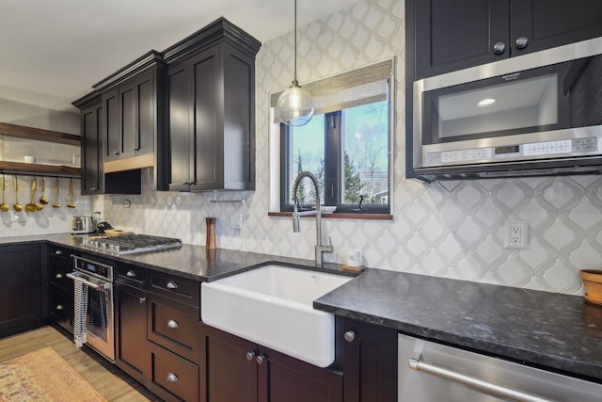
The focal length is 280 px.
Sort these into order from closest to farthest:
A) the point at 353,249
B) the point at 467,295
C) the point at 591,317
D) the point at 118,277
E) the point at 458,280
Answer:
the point at 591,317
the point at 467,295
the point at 458,280
the point at 353,249
the point at 118,277

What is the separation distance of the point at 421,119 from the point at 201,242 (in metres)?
2.06

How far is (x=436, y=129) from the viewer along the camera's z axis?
1101 millimetres

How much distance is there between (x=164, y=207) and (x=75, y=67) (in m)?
1.46

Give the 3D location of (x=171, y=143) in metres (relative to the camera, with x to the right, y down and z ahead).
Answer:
(-1.05, -0.46, 2.28)

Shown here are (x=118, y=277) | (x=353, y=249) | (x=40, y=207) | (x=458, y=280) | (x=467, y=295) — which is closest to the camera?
(x=467, y=295)

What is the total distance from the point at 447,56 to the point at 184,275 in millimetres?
1625

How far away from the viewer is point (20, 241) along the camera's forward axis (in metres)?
2.80

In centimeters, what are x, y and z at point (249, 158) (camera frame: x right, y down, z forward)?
(-39, -32, 214)

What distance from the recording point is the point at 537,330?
2.78 ft

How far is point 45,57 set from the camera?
236 cm

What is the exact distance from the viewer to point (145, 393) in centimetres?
192

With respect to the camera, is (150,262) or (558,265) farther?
(150,262)

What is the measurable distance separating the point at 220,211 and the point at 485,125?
6.36 ft

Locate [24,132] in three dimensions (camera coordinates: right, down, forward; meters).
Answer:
(-3.02, -0.75, 3.08)

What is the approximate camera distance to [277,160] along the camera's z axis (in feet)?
7.00

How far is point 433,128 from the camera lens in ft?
3.63

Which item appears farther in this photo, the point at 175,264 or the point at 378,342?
the point at 175,264

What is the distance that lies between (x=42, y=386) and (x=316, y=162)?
8.22 ft

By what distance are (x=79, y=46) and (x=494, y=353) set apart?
3.14 meters

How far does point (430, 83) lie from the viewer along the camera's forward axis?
3.65 feet

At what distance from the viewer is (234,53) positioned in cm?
200
